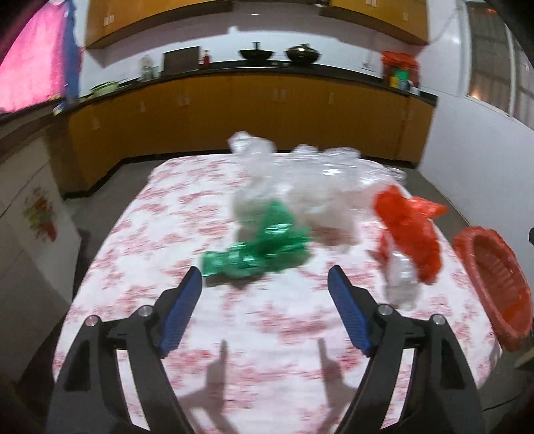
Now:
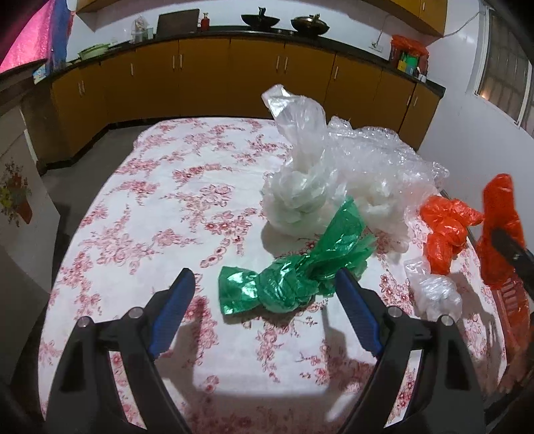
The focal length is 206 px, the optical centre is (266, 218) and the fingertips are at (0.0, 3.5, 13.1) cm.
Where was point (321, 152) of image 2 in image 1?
[266, 174]
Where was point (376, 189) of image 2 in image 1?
[315, 194]
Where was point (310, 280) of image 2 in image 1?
[259, 257]
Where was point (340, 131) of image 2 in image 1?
[298, 156]
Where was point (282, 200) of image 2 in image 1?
[239, 207]
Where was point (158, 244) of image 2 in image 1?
[166, 242]
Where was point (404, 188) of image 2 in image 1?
[346, 192]
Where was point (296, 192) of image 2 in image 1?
[246, 201]
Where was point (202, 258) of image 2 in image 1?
[194, 249]
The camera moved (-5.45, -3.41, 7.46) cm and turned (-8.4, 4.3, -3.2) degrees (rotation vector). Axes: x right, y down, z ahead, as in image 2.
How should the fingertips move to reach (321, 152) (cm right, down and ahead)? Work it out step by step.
In image 1: (266, 174)
Lens distortion: small
Without the rotation = (266, 174) rotated by (8.4, -4.3, 3.2) degrees = (254, 141)
Shift in x = 254 − 321 = -67 px
Pixels from centre = 254 − 266 = -12 px
Depth = (focal length × move right − pixels from centre × move ahead) ÷ shift = (206 × (-5.45) − (-12) × 7.46) ÷ (-67) = (-1122.7 − (-89.52)) ÷ (-67) = -1033.18 ÷ (-67) = 15.4 cm
Right of the camera ≈ 4.4 cm
Down from the camera ≈ -5.3 cm
Offset = (right, down, depth) − fingertips = (4.4, -5.3, 15.4) − (0.0, 3.5, 13.1) = (4.4, -8.8, 2.3) cm
Between the fingers? no
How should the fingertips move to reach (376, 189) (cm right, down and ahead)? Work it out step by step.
In image 1: (315, 194)
Lens distortion: too large to triangulate
Estimated depth ≈ 15.9 cm
Right of the camera ≈ 9.6 cm
Down from the camera ≈ -2.6 cm
Offset = (right, down, depth) − fingertips = (9.6, -2.6, 15.9) − (0.0, 3.5, 13.1) = (9.6, -6.1, 2.8) cm
Between the fingers? no
